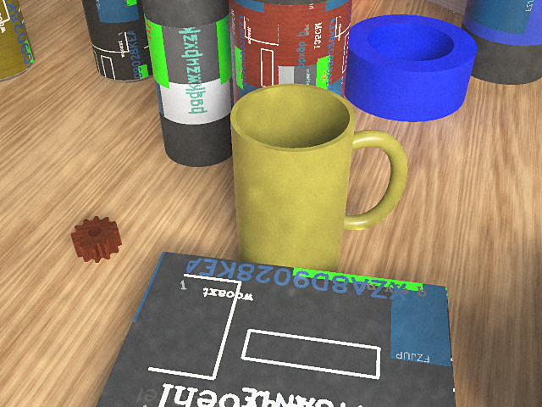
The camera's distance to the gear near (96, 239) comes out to 0.374 m.
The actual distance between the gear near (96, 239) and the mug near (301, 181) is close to 0.155 m.
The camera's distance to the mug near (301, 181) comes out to 0.297 m.
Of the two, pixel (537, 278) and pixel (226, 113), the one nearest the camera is pixel (537, 278).
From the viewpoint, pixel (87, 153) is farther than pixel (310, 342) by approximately 0.171 m.
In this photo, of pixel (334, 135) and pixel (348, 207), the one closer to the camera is pixel (334, 135).
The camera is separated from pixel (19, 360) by 0.322 m.
